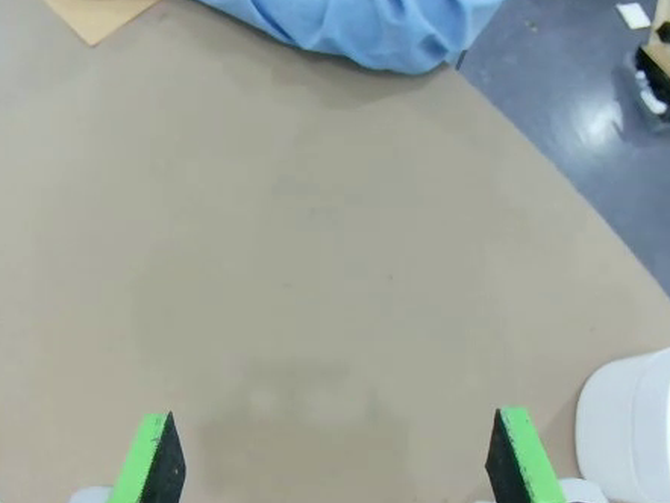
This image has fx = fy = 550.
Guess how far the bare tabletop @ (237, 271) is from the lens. Looks like 45.7 centimeters.
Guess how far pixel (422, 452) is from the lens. Looks like 43.0 centimeters.
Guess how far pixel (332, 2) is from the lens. Looks like 46.4 centimeters.
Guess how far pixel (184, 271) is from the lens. Looks like 45.3 centimeters.
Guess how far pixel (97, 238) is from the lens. Looks like 45.3 centimeters.
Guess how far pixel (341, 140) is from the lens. Looks like 50.2 centimeters.
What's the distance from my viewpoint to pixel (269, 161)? It's 48.8 centimeters away.
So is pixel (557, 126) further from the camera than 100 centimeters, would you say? yes
